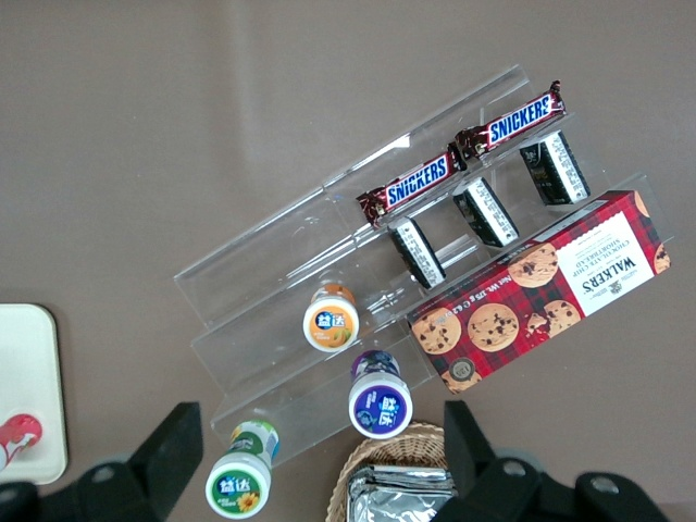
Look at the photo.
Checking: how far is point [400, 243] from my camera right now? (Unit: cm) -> 43.3 cm.
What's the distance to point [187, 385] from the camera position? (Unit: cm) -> 60.1 cm.
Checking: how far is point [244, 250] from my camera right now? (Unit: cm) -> 57.2 cm.
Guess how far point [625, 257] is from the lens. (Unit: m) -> 0.403 m.
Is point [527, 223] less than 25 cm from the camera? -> No.
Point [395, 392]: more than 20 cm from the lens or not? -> Yes.
